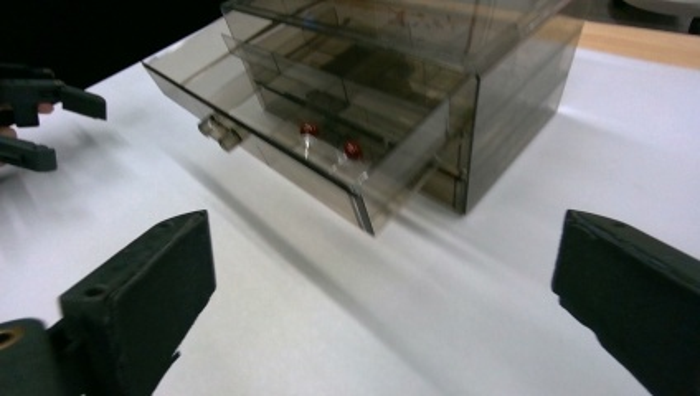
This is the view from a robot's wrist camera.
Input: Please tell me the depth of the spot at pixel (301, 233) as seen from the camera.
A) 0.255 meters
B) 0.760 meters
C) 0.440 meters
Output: A
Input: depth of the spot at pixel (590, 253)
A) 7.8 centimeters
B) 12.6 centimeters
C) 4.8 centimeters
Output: A
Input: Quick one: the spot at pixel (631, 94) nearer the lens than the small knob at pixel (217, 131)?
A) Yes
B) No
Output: B
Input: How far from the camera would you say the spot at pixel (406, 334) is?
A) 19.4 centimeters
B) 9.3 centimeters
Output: A
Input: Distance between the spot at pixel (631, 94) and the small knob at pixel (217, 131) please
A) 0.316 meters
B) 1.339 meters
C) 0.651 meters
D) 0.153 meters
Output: A
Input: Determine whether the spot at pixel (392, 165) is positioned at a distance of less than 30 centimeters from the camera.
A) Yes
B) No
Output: A
